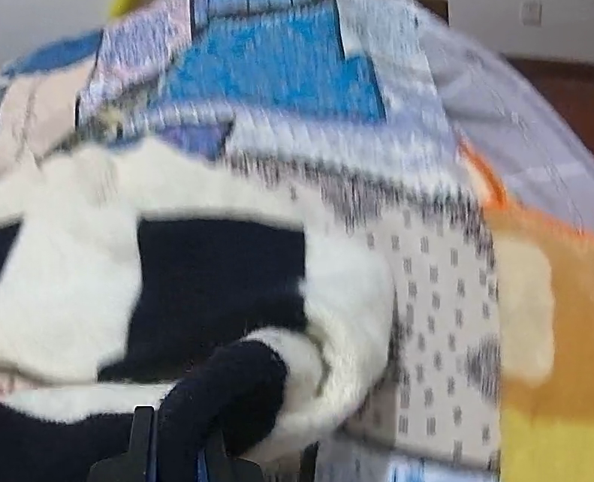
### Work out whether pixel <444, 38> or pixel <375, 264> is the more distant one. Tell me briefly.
Pixel <444, 38> is deeper.

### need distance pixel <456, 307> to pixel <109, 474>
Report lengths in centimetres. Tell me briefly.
My estimate is 28.1 cm.

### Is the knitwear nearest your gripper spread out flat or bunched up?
It is loosely bunched up, with part of it curled over on itself.

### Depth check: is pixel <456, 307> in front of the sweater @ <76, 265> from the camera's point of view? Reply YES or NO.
NO

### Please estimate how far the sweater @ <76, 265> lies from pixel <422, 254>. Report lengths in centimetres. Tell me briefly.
Roughly 24.0 cm in a straight line.

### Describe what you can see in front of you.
You are looking across a bed covered with a patchwork-print cloth in blue, beige, orange and yellow. A soft black and white knitted garment lies on it close to your gripper. A pale wall with a small outlet plate and a patch of dark reddish-brown floor show in the background.

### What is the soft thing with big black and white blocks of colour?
It is a knitted garment that looks like a sweater.

